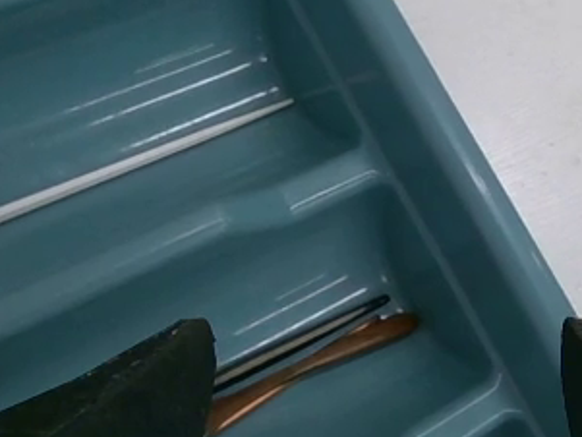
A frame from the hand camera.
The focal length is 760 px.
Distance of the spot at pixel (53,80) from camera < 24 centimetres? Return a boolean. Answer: false
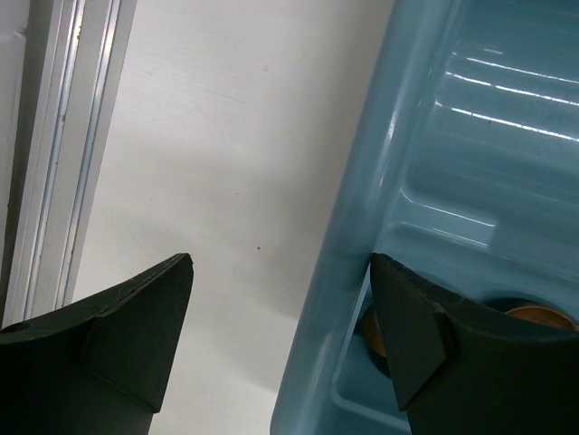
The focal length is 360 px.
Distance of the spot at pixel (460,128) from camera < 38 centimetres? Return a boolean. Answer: true
